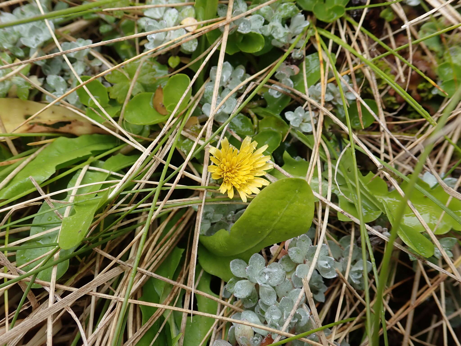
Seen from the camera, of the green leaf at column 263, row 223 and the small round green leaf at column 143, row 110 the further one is the small round green leaf.
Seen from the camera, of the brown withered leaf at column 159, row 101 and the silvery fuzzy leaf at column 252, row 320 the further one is the brown withered leaf.
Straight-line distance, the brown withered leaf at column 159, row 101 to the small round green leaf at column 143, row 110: 0.009 m.
